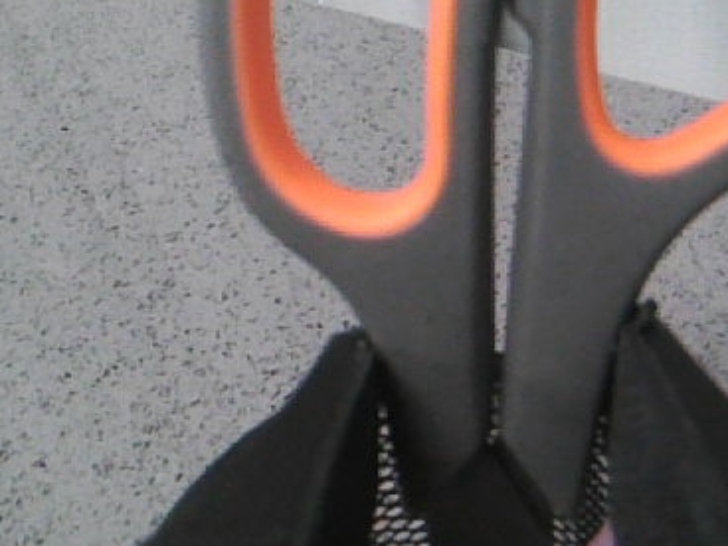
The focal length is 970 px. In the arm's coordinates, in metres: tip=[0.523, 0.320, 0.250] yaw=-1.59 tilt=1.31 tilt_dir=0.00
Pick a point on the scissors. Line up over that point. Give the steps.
Scissors: at (531, 95)
Where the gripper would land: (504, 397)
Error right in the image ~ 0.008 m
Error up in the image ~ 0.003 m
Image right, in the arm's axes = (cos(yaw), sin(yaw)) = (cos(-1.59), sin(-1.59)) = (-0.019, -1.000)
Image up, in the arm's axes = (-sin(yaw), cos(yaw)) = (1.000, -0.019)
Move = error right * image right + error up * image up = 0.008 * (-0.019, -1.000) + 0.003 * (1.000, -0.019) = (0.003, -0.008) m
Target = tip + move = (0.523, 0.320) + (0.003, -0.008) = (0.526, 0.312) m
Distance to move = sqrt(0.003**2 + (-0.008)**2) = 0.009 m
Lined up before moving (within 0.02 m)? 0.009 < 0.02, so yes
